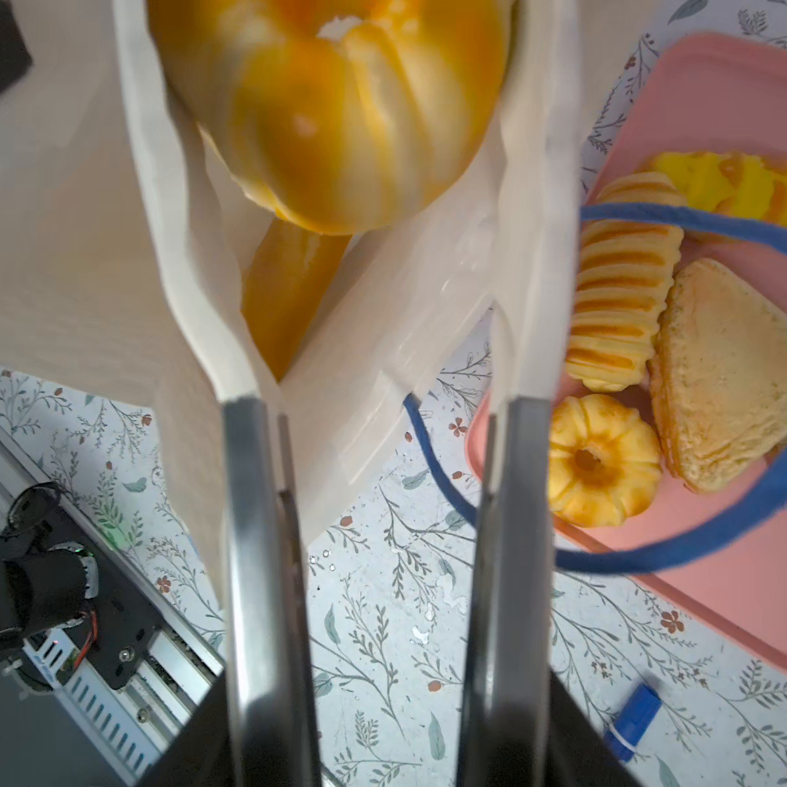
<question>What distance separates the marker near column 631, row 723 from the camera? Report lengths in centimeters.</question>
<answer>29.0</answer>
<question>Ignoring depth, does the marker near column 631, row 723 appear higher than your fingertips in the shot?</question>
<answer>no</answer>
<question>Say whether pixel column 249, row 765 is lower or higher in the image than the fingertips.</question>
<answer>lower</answer>
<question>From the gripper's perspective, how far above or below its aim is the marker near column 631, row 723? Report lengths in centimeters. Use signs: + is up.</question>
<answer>-23.1</answer>
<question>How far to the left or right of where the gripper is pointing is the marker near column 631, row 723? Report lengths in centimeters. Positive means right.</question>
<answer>16.2</answer>
